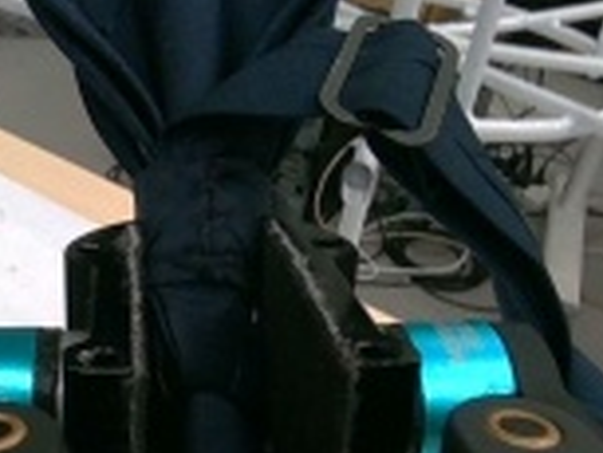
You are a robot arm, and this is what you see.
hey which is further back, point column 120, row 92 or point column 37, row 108 Point column 37, row 108.
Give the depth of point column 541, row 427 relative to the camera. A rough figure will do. 73 millimetres.
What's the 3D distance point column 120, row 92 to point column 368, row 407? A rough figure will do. 44 millimetres.
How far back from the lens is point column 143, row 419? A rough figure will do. 79 millimetres.
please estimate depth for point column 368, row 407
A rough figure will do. 73 millimetres.
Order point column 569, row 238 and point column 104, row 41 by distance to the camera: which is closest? Point column 104, row 41.
